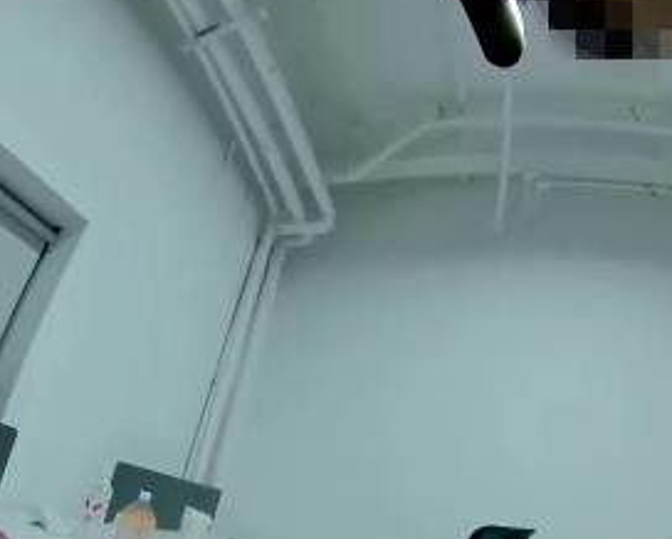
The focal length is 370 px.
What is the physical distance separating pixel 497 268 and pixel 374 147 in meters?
1.252

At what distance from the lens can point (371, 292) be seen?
2405 mm

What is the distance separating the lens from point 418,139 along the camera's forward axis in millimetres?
2745

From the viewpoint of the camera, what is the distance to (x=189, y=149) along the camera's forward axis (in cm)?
181.8

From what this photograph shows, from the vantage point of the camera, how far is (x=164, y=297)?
1.535 meters

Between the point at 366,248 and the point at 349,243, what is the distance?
0.127 metres

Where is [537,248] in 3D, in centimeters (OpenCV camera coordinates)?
(126.6, -17.9, 244.6)

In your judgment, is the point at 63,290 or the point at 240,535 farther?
the point at 240,535

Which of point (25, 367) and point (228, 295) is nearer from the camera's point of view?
point (25, 367)

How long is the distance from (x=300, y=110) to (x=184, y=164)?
1288mm

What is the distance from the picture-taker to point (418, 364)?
2.071 m

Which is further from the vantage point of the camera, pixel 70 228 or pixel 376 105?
pixel 376 105

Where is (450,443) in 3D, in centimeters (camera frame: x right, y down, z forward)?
(61.9, 83.0, 178.8)

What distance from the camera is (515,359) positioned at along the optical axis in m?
2.019

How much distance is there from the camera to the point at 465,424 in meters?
1.841

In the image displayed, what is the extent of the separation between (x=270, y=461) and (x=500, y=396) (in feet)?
4.164

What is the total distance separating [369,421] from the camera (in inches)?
74.98

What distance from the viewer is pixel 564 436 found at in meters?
1.739

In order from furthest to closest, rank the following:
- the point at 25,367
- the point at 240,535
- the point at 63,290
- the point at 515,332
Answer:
the point at 515,332
the point at 240,535
the point at 63,290
the point at 25,367

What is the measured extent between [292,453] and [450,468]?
822 mm

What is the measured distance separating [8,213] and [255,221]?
5.073ft

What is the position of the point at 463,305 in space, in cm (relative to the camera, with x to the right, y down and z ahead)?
(74.3, 18.5, 226.4)

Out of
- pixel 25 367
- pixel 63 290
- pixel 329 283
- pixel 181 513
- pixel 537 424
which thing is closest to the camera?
pixel 25 367
